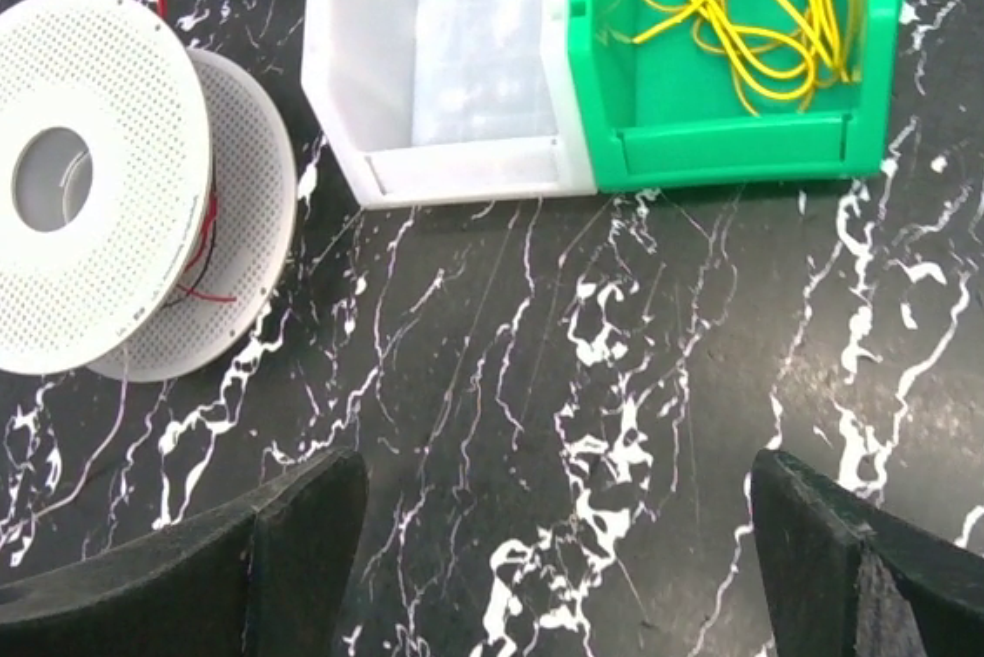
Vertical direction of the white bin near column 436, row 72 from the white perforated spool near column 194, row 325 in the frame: up
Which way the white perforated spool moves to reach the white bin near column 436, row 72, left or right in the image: right.
